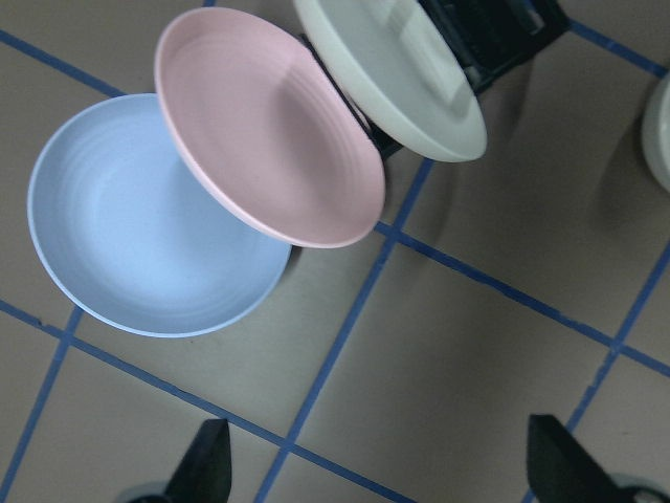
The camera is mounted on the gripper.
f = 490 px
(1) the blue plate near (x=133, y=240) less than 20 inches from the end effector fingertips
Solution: yep
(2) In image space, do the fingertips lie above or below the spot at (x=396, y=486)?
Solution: above
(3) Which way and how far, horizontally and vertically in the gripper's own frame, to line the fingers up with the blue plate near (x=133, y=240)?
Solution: left 7.6 inches and up 1.5 inches
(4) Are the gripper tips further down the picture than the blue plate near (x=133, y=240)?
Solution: yep
